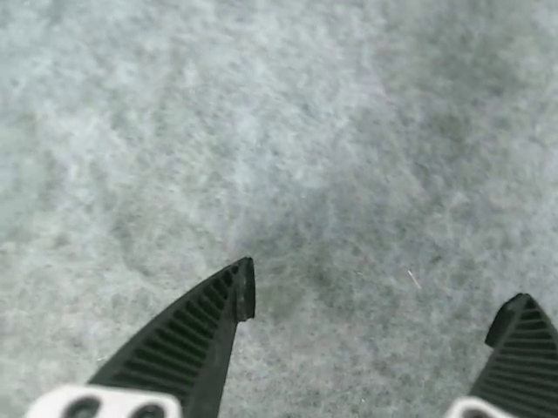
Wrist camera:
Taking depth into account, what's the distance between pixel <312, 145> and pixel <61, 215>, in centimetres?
8.0 centimetres

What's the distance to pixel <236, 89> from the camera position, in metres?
0.122 metres

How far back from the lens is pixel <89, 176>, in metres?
0.118 metres

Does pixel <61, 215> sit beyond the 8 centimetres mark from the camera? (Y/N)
Y

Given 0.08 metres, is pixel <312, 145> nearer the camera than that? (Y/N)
N

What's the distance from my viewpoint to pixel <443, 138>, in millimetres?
132 millimetres

